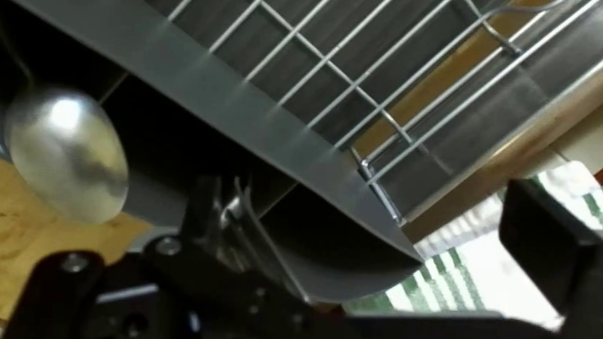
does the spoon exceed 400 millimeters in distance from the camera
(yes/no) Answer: no
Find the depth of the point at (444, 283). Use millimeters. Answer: 372 millimeters
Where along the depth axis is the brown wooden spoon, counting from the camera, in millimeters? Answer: no brown wooden spoon in this image
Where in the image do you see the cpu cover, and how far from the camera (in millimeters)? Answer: not in view
